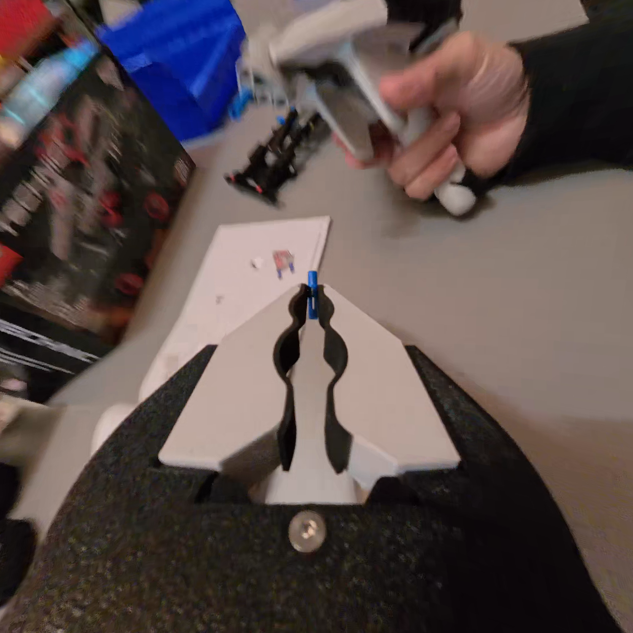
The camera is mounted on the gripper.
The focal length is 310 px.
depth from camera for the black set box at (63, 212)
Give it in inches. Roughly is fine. about 10 in
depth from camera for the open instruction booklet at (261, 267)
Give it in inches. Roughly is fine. about 11 in
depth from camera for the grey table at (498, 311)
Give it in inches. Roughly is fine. about 8 in
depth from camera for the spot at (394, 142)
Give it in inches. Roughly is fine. about 9 in
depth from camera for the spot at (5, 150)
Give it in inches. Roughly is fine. about 9 in
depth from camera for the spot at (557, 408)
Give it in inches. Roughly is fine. about 6 in
